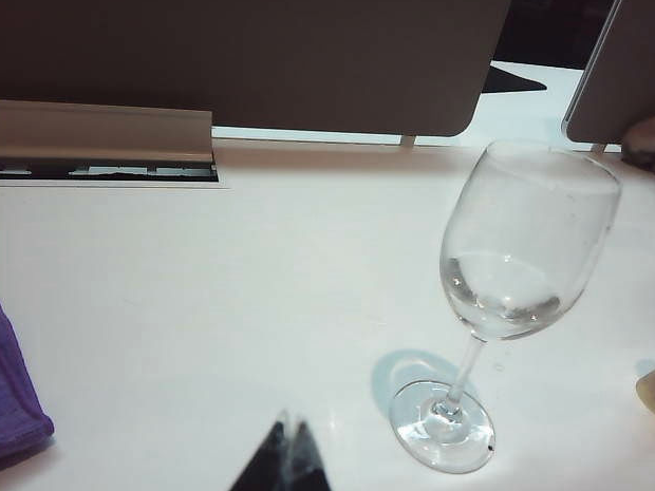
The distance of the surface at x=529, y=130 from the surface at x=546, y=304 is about 829 millimetres.
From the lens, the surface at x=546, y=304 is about 235 millimetres away.
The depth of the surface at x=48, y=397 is 315 millimetres.
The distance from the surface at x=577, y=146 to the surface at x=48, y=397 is 943 millimetres.
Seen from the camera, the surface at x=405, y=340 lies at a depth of 407 millimetres.
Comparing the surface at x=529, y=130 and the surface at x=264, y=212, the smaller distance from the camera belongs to the surface at x=264, y=212.
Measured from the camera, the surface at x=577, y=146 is 920 millimetres away.
